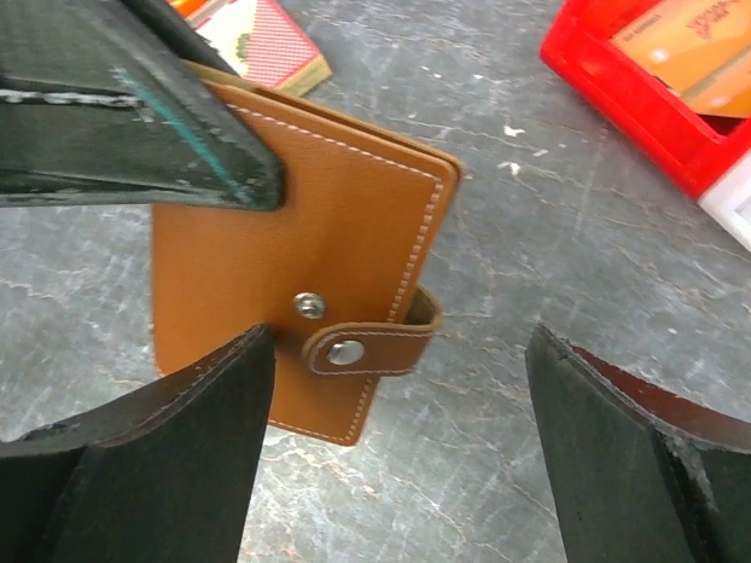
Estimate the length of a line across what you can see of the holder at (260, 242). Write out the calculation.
Actual size ≈ 8.3 cm
Edges: (151, 218), (438, 309)
Apparent size = sqrt((438 - 151)^2 + (309 - 218)^2) = 301 px
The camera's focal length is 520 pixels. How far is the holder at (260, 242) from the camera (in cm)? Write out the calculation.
Distance from the camera = focal length * actual size / apparent size = 520 * 8.3 / 301 = 14.3 cm
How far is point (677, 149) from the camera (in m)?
0.249
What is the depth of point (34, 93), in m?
0.113
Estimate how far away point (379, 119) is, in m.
0.334
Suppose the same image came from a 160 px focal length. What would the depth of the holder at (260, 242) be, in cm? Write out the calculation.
Distance from the camera = focal length * actual size / apparent size = 160 * 8.3 / 301 = 4.4 cm
